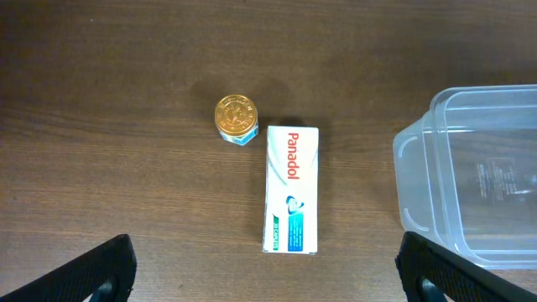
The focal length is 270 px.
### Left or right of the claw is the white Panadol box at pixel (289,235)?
Right, I think.

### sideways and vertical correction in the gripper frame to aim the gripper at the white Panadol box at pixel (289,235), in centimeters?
It's 1.9 cm to the right and 10.7 cm down.

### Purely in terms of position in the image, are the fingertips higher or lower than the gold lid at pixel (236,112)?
The fingertips are lower in the image.

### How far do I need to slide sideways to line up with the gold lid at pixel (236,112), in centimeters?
My estimate is 3.0 cm to the left.

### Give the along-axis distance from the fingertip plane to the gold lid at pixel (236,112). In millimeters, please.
Estimated 171 mm.

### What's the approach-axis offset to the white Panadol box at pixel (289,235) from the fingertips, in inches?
Approximately 4.8 in.

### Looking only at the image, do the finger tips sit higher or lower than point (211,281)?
The finger tips are higher in the image.

